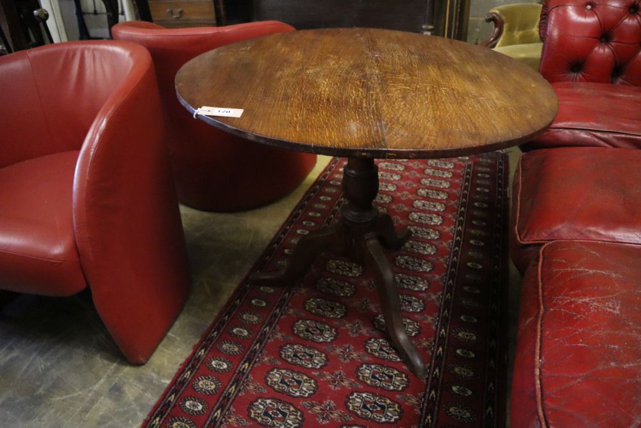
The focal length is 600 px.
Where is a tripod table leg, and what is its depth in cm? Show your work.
Position in the image: (391, 305)
Opposite edges: (367, 234), (420, 378)
Apparent size = √((420 - 367)² + (378 - 234)²) = 153 px
Actual size ≈ 42.4 cm
Distance from the camera = focal length × actual size / apparent size = 600 × 42.4 / 153 = 166.3 cm
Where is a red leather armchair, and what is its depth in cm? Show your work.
Position in the image: (209, 146)
Opposite edges: (158, 25), (254, 206)
Apparent size = √((254 - 158)² + (206 - 25)²) = 205 px
Actual size ≈ 72.9 cm
Distance from the camera = focal length × actual size / apparent size = 600 × 72.9 / 205 = 213.4 cm
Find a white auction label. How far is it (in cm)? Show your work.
Position in the image: (219, 111)
Opposite edges: (194, 111), (241, 112)
Apparent size = √((241 - 194)² + (112 - 111)²) = 47 px
Actual size ≈ 10.5 cm
Distance from the camera = focal length × actual size / apparent size = 600 × 10.5 / 47 = 134.0 cm
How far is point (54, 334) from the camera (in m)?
1.736
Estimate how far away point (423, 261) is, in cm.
199.2
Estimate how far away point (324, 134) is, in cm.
124.0
